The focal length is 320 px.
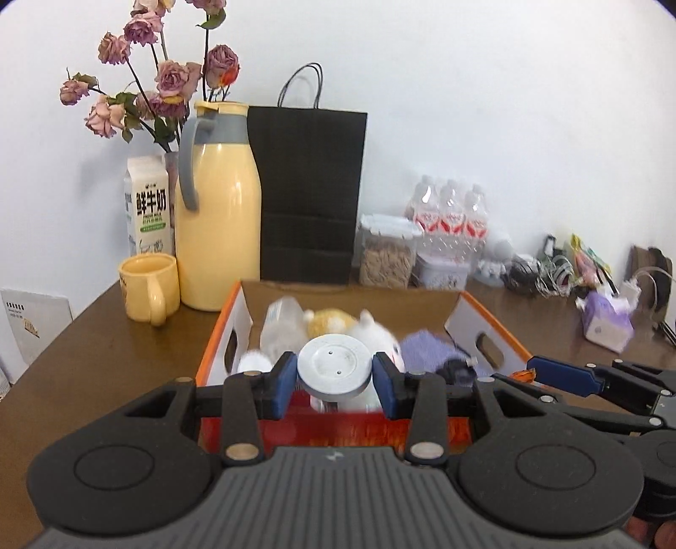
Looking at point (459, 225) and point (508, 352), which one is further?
point (459, 225)

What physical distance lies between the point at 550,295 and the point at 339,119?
0.656 meters

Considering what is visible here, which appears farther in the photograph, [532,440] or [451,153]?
[451,153]

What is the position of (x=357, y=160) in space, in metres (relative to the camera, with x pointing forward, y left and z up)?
(0.526, -0.038, 0.214)

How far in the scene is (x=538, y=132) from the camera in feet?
2.053

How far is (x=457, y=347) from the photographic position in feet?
1.401

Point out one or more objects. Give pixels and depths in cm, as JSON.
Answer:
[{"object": "white round lid", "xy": [335, 366], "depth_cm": 13.5}, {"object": "box", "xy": [220, 334], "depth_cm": 29.4}]

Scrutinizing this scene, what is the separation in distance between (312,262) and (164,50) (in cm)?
60.4

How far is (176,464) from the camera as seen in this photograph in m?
0.050

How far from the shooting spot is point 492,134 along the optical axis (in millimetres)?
628

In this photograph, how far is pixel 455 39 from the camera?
532 mm

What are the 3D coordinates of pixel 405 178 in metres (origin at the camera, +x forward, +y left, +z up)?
(0.661, -0.154, 0.228)

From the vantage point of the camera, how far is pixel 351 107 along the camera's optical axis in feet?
1.948

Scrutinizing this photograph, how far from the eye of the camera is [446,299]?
1.475 feet

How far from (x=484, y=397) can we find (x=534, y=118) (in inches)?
33.01

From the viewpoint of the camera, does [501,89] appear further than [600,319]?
Yes

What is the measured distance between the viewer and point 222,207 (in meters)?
0.410

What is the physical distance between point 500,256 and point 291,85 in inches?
24.00
